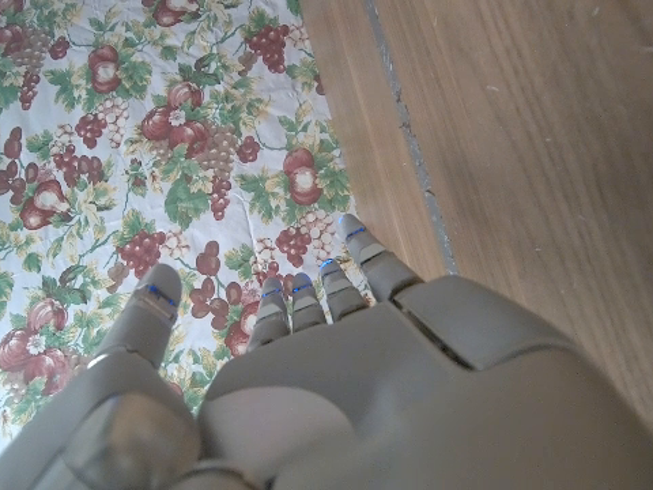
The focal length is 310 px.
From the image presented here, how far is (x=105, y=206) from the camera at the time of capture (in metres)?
0.496

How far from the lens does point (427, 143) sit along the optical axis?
253 millimetres

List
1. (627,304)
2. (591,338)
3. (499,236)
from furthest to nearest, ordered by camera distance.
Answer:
1. (499,236)
2. (591,338)
3. (627,304)

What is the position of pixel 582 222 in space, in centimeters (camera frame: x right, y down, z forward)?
(11.0, -0.9, 14.5)

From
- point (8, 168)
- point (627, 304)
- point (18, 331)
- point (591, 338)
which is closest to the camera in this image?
point (627, 304)

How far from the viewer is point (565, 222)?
153 mm

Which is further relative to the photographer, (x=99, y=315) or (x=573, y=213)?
(x=99, y=315)

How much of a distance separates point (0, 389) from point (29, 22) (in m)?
0.627

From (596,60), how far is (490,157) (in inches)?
2.64

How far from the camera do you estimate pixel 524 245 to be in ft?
0.596

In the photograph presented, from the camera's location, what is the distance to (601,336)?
150 millimetres

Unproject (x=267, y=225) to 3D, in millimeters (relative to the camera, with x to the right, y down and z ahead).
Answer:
(-104, -31, 515)

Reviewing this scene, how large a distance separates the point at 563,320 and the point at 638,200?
0.223 feet

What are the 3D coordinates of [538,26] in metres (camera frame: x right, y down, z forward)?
(0.089, -0.086, 0.142)

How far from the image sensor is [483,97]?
0.600ft

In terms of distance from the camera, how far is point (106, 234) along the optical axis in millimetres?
488

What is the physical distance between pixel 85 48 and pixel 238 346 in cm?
59.5

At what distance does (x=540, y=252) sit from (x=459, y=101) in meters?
0.097

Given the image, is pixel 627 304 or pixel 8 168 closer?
pixel 627 304

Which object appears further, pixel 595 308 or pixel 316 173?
pixel 316 173

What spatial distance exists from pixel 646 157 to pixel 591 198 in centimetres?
2.4

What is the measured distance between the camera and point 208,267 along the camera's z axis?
494 mm

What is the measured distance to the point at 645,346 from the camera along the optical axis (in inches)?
5.24
